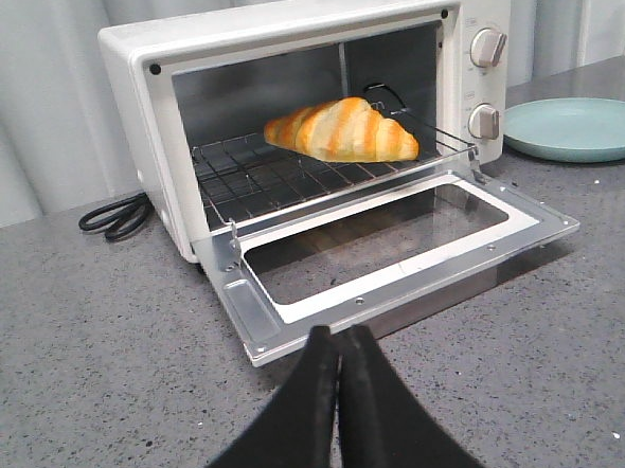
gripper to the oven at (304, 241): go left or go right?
left
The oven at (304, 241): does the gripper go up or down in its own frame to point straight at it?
down
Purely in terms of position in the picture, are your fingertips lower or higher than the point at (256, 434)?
higher
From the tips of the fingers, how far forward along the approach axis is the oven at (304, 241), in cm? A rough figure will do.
37 cm
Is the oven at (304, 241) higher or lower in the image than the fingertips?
higher
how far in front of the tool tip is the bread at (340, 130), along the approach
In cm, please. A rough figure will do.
37 cm
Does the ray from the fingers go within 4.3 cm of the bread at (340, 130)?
yes
